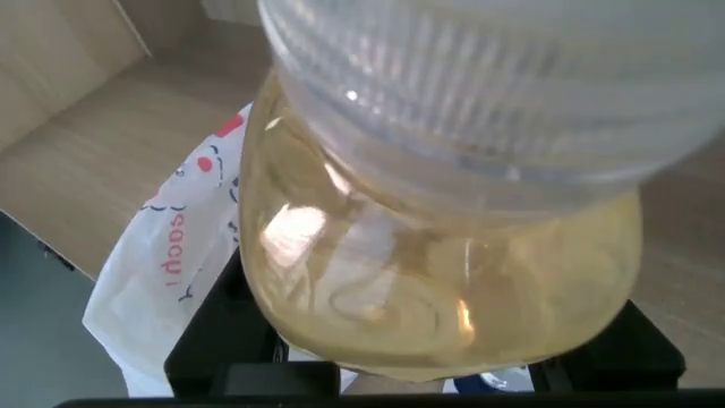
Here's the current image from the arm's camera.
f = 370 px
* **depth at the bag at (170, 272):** 262 millimeters.
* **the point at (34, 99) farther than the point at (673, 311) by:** 270 millimeters.
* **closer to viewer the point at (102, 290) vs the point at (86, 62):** The point at (102, 290).
